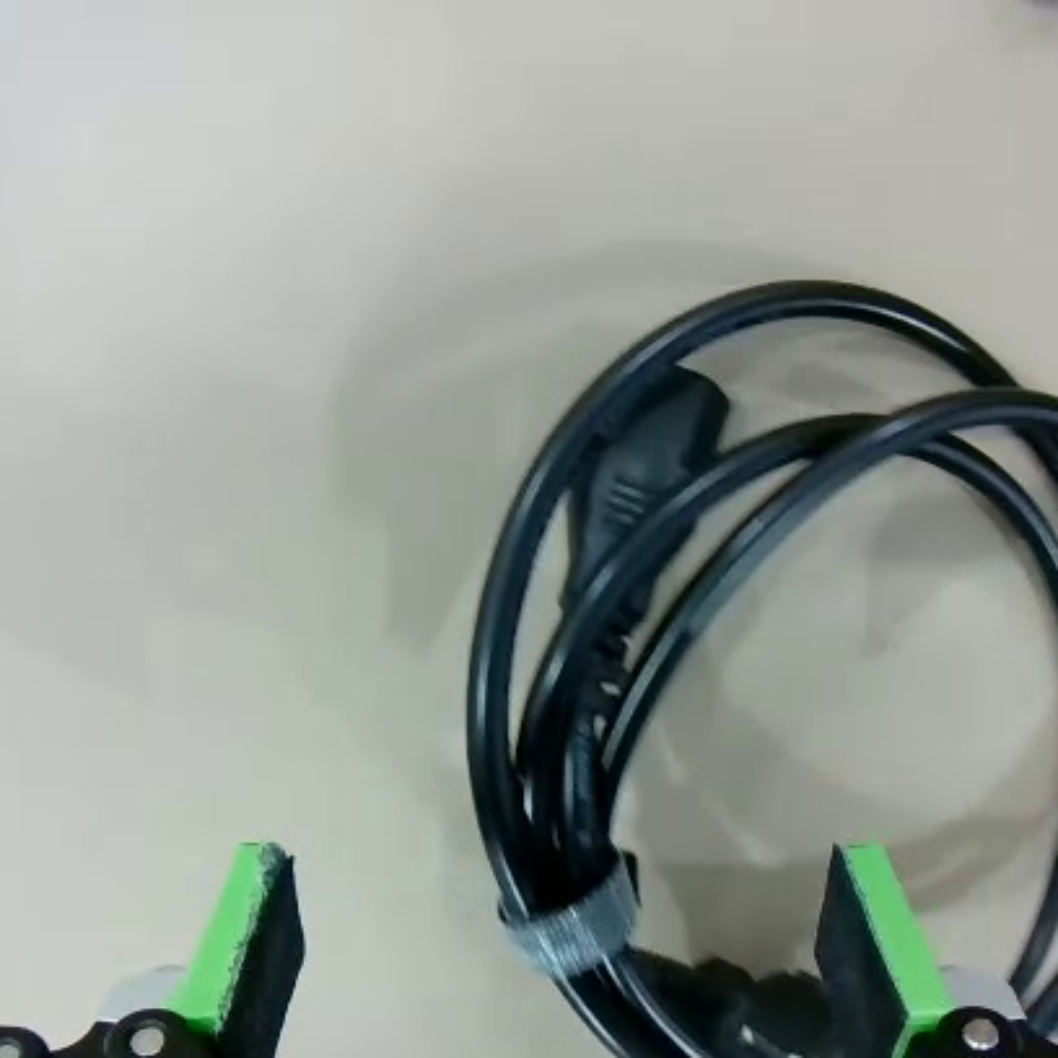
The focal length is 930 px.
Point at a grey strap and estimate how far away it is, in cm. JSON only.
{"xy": [574, 940], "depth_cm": 13.8}
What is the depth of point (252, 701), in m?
0.188
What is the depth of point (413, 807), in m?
0.195
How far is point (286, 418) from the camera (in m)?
0.169
